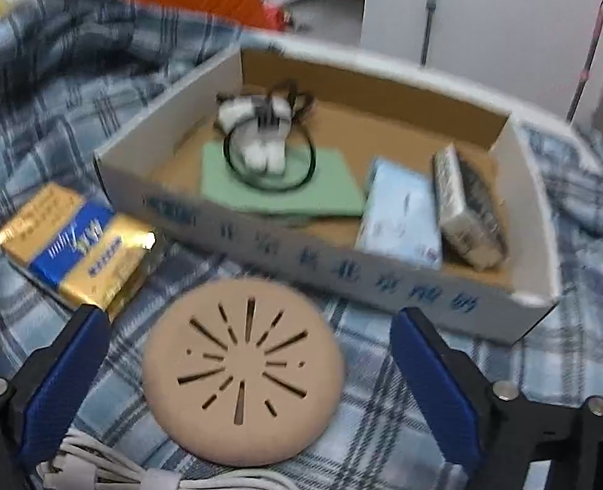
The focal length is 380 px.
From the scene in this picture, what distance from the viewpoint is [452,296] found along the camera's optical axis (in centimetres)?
15.9

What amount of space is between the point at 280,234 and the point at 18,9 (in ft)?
0.996

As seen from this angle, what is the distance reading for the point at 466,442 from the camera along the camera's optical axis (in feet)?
0.226

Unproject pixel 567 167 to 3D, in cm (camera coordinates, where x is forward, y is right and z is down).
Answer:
(25.7, 22.5, -5.5)

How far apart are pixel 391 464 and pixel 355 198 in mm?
147

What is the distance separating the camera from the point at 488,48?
42.72 inches

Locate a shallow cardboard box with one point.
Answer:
(310, 249)

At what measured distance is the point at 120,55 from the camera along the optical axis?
296 millimetres

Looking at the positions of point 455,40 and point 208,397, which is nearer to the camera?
point 208,397

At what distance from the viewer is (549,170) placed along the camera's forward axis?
259 mm

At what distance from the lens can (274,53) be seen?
287mm

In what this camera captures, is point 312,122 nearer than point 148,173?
No

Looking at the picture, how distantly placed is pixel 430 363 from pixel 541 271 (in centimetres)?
11.5

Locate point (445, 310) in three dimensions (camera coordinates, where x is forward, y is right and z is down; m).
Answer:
(0.168, 0.068, 0.031)

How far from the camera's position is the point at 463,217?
0.597 ft

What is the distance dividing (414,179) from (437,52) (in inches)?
48.99

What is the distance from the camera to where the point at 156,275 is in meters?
0.182

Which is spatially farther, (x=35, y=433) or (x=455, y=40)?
(x=455, y=40)
